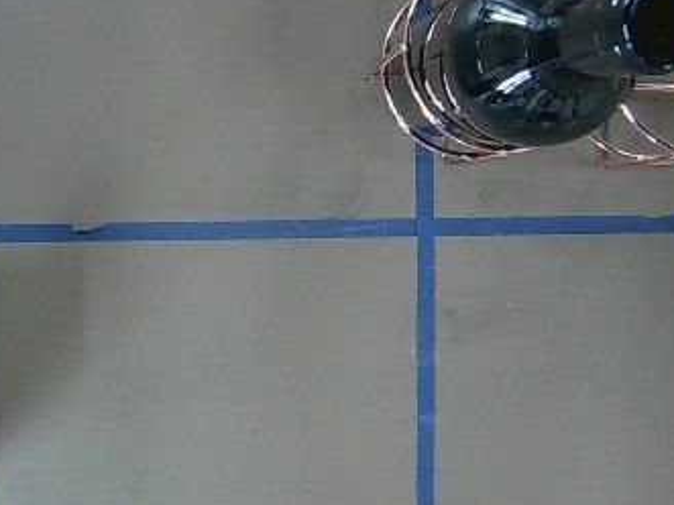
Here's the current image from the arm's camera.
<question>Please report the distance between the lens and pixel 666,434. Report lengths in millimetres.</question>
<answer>538</answer>
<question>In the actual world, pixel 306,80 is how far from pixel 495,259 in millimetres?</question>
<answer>141</answer>
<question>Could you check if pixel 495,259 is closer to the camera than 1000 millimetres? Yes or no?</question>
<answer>Yes</answer>
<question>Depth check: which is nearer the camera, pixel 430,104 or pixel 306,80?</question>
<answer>pixel 430,104</answer>
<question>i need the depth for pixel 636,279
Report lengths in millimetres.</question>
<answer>532</answer>
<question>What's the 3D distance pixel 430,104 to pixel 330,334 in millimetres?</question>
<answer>150</answer>
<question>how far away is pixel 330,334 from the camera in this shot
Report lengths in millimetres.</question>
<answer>515</answer>
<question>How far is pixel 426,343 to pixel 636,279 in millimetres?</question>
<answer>119</answer>
